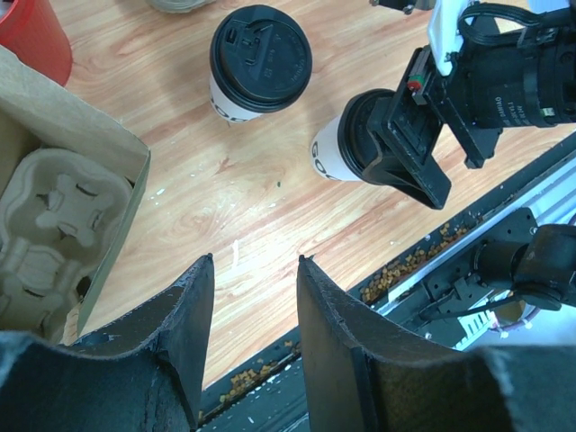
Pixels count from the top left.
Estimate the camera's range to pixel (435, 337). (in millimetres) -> 518 mm.
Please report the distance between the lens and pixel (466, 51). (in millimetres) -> 241 mm.
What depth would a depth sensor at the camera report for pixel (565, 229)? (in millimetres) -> 437 mm.
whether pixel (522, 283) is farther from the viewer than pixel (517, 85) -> Yep.
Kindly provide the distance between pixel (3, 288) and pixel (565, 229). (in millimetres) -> 564 mm.
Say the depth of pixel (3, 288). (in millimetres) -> 325 mm.
